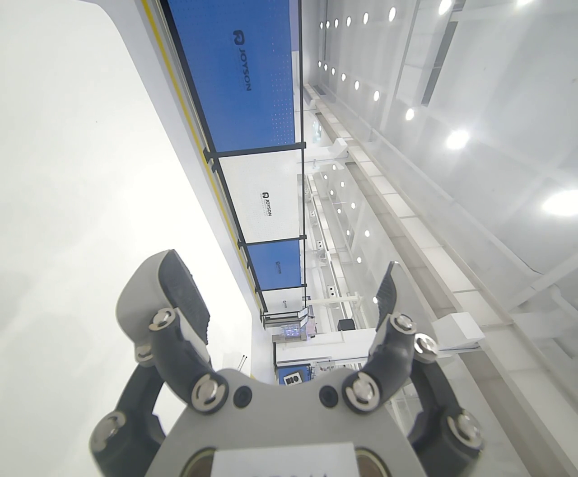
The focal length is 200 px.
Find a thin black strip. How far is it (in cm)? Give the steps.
Location: (295, 146)
Opposite edges: (209, 156), (306, 145)
Apparent span = √((306 - 209)² + (156 - 145)²) = 98 px
Actual span ≈ 105.1 cm
Depth = focal length × actual span / apparent span = 200 × 105.1 / 98 = 214.5 cm
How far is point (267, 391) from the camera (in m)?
0.060
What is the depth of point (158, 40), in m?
1.427
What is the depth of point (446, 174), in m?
3.095
